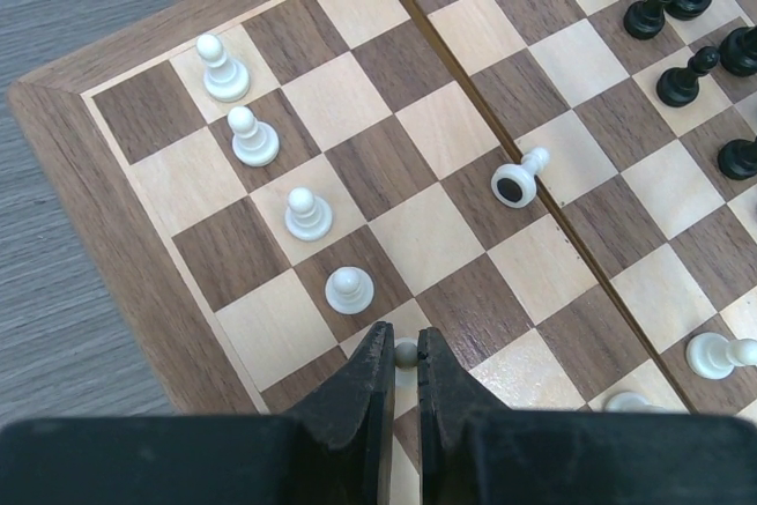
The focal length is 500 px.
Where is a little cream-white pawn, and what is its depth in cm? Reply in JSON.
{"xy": [348, 283], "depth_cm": 16.0}
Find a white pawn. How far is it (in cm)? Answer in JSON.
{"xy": [257, 139], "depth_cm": 16.7}
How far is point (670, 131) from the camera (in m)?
0.191
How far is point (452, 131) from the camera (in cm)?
18.3
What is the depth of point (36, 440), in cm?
3.3
